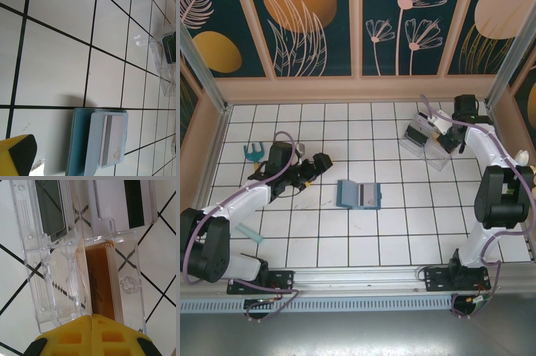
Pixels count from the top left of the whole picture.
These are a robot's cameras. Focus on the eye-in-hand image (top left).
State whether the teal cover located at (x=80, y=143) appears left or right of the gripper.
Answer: For the teal cover located at (x=80, y=143), it's left.
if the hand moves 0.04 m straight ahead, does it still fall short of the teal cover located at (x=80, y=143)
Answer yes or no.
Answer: Yes
